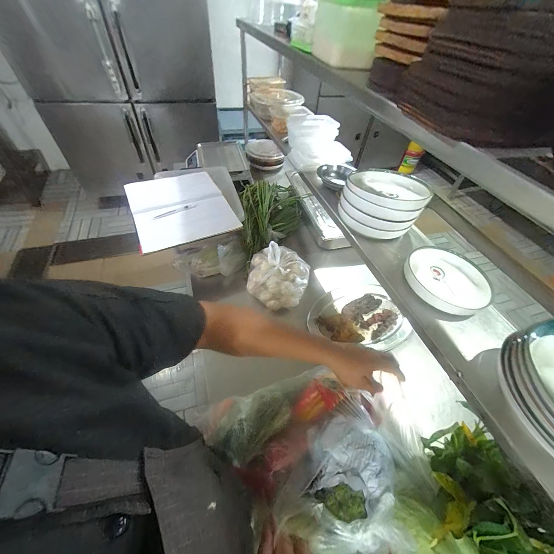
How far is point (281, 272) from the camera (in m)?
0.823
